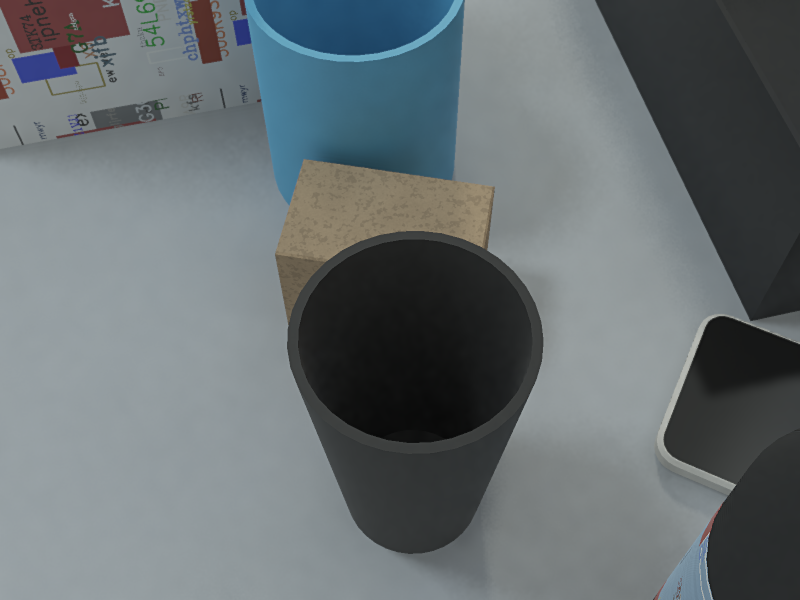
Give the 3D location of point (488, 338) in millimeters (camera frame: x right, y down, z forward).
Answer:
(27, 12, 319)

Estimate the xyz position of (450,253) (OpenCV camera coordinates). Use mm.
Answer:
(15, -14, 301)

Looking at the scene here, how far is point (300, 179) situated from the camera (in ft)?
1.27

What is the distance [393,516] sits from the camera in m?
0.32

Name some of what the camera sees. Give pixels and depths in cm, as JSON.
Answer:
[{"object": "cup", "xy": [414, 378], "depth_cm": 35.8}]

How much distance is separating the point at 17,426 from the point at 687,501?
0.824 ft

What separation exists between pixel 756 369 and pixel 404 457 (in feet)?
0.61

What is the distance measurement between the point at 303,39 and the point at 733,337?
0.700 ft

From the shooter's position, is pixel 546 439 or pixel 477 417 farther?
pixel 546 439

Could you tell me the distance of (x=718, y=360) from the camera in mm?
396

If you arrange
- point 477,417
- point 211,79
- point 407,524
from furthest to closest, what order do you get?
point 211,79 → point 477,417 → point 407,524

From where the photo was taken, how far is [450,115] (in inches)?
16.04

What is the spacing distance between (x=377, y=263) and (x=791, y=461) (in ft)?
0.43

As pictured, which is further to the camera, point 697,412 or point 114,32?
point 114,32

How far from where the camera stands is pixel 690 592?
25.9cm

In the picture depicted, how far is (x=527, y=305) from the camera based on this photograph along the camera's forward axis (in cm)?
28.7

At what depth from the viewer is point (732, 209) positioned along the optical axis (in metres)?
0.41

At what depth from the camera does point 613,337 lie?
0.41 meters
